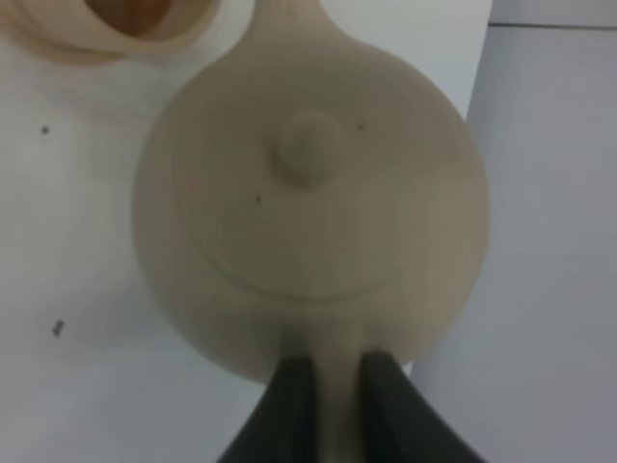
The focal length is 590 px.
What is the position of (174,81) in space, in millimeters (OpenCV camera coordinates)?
(-54, -59, 234)

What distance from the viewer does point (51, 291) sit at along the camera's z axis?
0.22 meters

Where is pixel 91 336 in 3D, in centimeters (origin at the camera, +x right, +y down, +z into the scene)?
(-8.7, 4.1, 23.5)

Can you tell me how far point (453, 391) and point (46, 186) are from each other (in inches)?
13.90

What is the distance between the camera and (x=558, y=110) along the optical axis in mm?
397

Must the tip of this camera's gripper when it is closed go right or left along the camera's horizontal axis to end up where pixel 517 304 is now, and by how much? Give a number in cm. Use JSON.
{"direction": "right", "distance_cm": 14.6}

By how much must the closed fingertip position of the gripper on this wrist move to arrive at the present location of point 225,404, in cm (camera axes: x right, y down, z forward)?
(-4.6, 5.9, 18.2)

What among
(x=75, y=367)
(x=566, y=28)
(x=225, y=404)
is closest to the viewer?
(x=75, y=367)

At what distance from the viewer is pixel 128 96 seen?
221 mm

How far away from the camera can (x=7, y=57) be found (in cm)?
18.8

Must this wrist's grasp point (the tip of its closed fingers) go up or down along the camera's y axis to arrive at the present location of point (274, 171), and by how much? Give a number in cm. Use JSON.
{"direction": "up", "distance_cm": 4.5}

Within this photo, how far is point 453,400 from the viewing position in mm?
461

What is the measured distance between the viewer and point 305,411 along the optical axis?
0.306ft

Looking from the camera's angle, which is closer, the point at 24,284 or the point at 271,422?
the point at 271,422

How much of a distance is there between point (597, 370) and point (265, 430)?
0.37 metres

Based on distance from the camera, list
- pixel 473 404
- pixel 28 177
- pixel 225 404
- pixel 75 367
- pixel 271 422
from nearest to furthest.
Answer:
pixel 271 422, pixel 28 177, pixel 75 367, pixel 225 404, pixel 473 404

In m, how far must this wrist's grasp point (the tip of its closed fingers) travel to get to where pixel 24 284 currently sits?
0.14

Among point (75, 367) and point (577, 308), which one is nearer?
point (75, 367)

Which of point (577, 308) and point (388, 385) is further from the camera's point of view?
point (577, 308)

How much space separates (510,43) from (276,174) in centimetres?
32.1

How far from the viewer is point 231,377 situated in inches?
11.85

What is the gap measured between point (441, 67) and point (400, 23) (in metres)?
0.05

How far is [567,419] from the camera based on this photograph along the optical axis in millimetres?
410

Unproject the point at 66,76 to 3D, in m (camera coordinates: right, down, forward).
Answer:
(-0.084, -0.053, 0.203)

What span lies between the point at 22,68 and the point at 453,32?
0.27 metres

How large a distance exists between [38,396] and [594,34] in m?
0.37

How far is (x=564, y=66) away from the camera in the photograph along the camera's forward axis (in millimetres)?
392
